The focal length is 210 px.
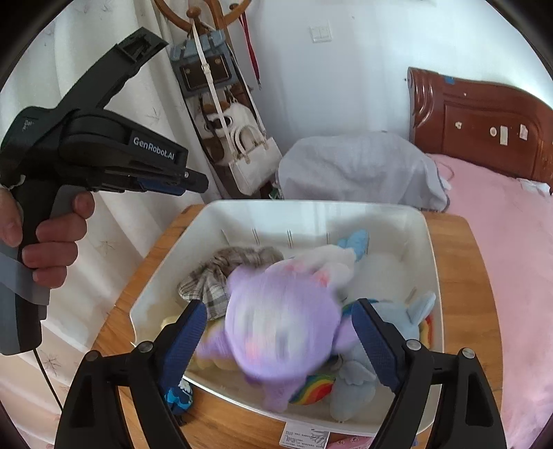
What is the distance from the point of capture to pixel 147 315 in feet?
0.703

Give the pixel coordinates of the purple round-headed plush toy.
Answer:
(283, 321)

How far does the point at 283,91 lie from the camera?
0.761 meters

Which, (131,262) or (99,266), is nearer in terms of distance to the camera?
(99,266)

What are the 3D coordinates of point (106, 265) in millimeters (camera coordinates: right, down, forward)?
(-398, 53, 369)

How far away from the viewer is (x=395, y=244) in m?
0.258

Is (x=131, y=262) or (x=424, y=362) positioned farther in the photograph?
(x=131, y=262)

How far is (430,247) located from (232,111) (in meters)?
0.716

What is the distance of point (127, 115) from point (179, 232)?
326 millimetres

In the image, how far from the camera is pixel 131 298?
0.322 meters

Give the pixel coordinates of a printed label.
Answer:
(306,437)

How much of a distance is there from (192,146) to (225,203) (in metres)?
0.429

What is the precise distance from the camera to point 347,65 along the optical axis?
60.5 centimetres

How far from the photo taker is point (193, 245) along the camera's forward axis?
0.294m

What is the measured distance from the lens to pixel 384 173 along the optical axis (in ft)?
1.801

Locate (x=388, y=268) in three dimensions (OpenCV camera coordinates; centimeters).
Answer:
(14.8, 3.5, 25.9)

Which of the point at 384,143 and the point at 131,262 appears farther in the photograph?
the point at 384,143

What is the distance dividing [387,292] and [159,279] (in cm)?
29.0

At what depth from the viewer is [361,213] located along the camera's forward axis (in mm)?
260
